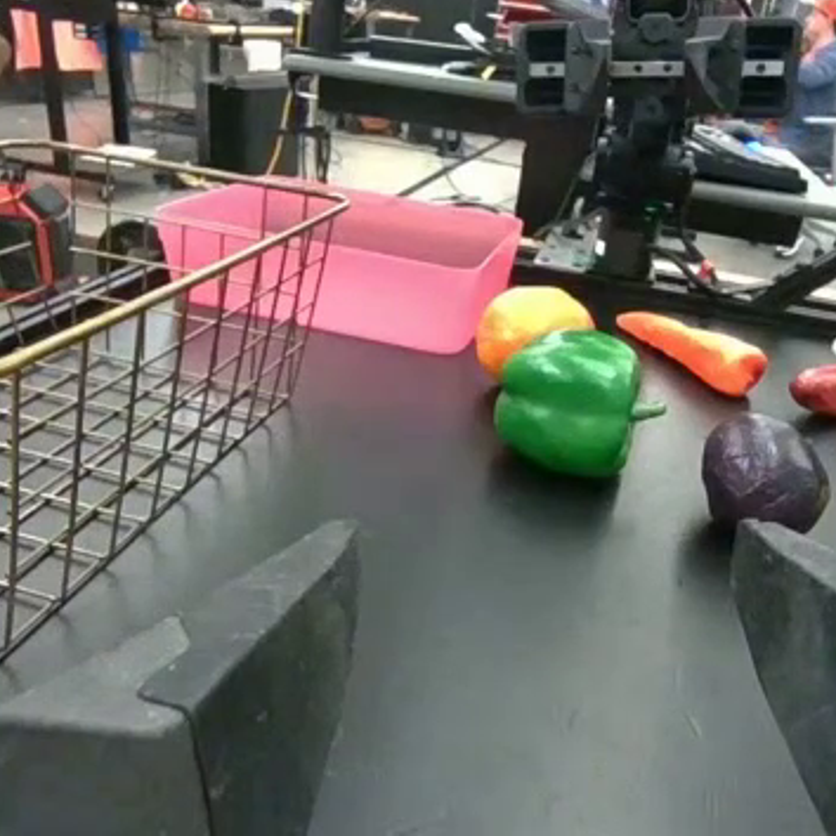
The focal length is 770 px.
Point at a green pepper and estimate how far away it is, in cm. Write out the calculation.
Position in the image: (572, 379)
Endpoints: (531, 459), (618, 341)
Size in the image = √((618 − 531)² + (459 − 341)²) = 147 px
Real size ≈ 7.9 cm
Distance from the camera = focal length × real size ÷ size in the image = 770 × 7.9 ÷ 147 = 41.4 cm
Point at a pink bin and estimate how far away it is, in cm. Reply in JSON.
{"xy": [397, 291], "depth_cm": 54.8}
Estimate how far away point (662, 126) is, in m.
0.64
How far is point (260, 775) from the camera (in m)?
0.07
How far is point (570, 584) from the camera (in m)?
0.35
